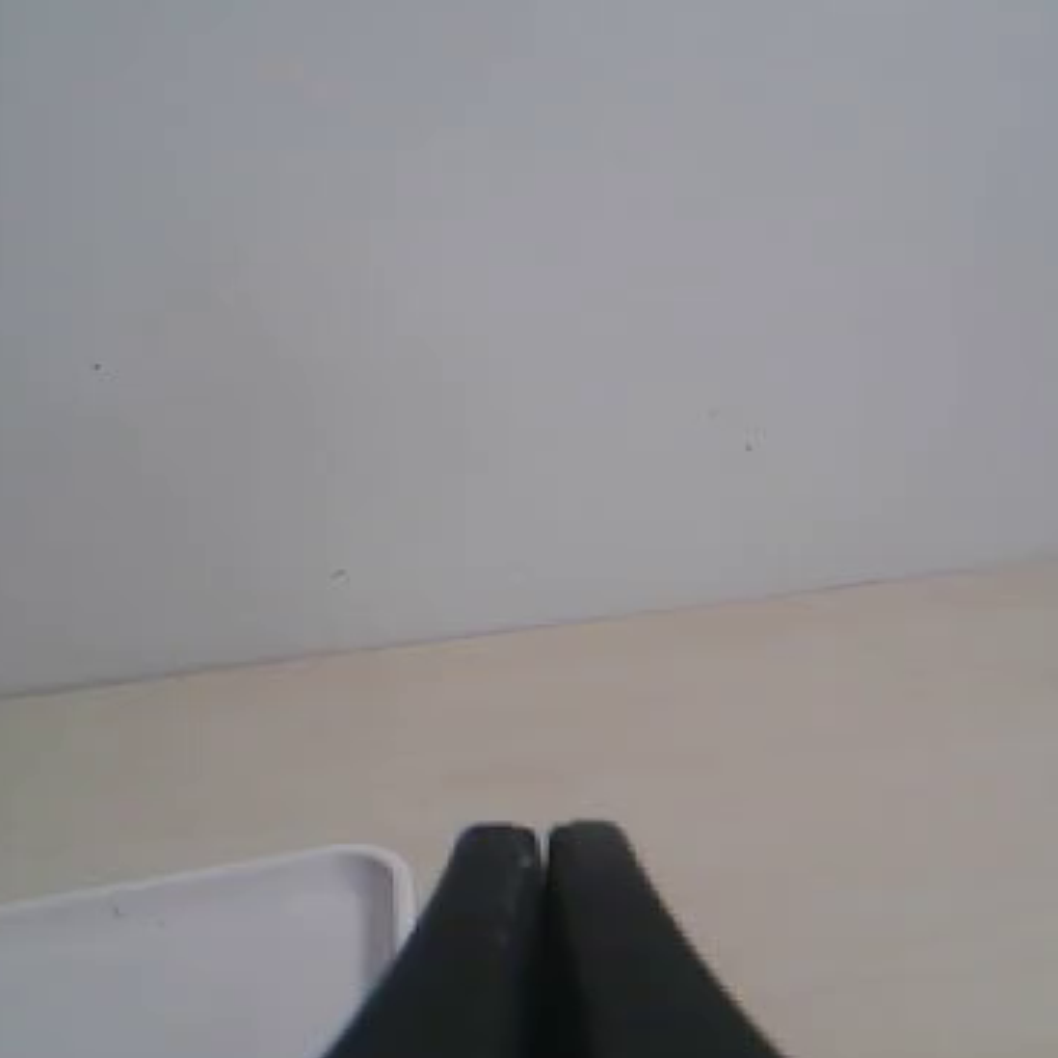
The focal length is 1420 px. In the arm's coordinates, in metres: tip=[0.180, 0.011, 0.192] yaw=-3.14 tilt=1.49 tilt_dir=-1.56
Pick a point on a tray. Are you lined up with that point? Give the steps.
Tray: pixel (44, 1056)
Spot straight below the gripper: below the image
Offset right in the image ~ -0.187 m
Offset up in the image ~ 0.246 m
Image right, in the arm's axes = (cos(yaw), sin(yaw)) = (cos(-3.14), sin(-3.14)) = (-1.000, -0.002)
Image up, in the arm's axes = (-sin(yaw), cos(yaw)) = (0.002, -1.000)
Move = offset right * image right + offset up * image up = -0.187 * (-1.000, -0.002) + 0.246 * (0.002, -1.000) = (0.187, -0.246) m
Target = tip + move = (0.180, 0.011) + (0.187, -0.246) = (0.367, -0.235) m
Length of the move = sqrt(0.187**2 + (-0.246)**2) = 0.309 m
Lined up (within 0.02 m)? 0.309 >= 0.02, so no
